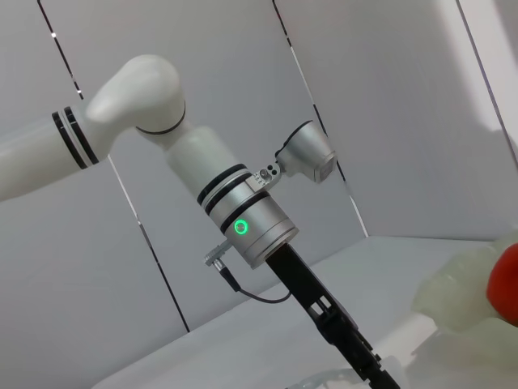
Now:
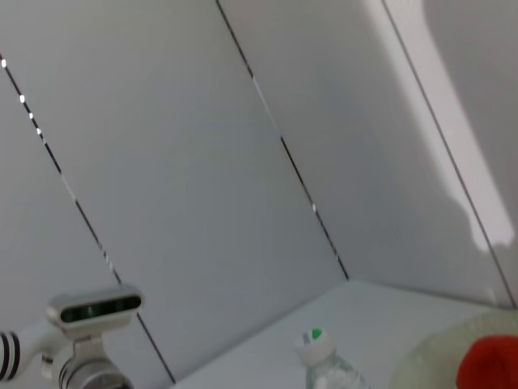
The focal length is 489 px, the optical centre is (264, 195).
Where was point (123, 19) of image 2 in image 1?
out of view
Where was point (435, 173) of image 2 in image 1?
[466, 102]
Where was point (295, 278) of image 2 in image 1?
[315, 234]
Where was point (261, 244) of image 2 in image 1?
[281, 197]
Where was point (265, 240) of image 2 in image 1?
[286, 193]
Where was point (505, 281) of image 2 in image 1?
out of view
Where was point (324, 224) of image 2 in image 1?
[345, 180]
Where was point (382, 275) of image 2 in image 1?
[404, 227]
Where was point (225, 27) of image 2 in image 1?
out of view
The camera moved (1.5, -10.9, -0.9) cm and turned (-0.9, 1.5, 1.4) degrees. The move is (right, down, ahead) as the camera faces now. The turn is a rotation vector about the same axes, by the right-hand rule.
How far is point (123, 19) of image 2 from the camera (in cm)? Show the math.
In image 1: out of view, so can't triangulate
Estimated depth ~ 89.1 cm
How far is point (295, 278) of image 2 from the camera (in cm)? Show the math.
In image 1: (315, 234)
Lens distortion: small
Corrected for the turn = (315, 234) rotated by (0.9, -1.5, -1.4) degrees = (303, 225)
Parallax in y = 225 - 278 = -53 px
Pixels from centre = 225 - 195 = 30 px
Depth = (focal length * move down - pixels from centre * move ahead) / parallax = (489 * (-10.9) - 30 * (-0.9)) / (-53) = (-5330.1 - (-27)) / (-53) = -5303.1 / (-53) = 100.1 cm
